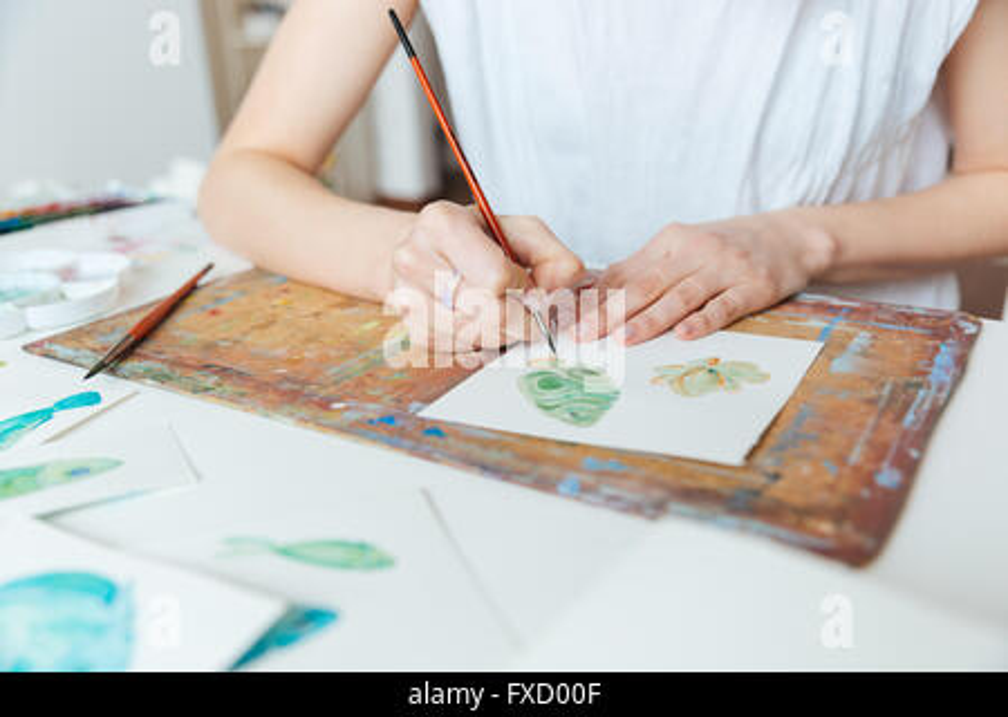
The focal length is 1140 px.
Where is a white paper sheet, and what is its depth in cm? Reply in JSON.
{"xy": [646, 399], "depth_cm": 57.2}
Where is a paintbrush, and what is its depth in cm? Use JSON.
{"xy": [469, 171], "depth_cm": 66.0}
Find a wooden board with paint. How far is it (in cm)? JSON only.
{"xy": [377, 399], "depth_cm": 57.7}
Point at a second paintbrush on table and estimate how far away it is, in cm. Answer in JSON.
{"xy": [146, 326], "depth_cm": 67.4}
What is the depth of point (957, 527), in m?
0.47
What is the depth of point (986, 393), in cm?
56.3
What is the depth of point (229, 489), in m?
0.51
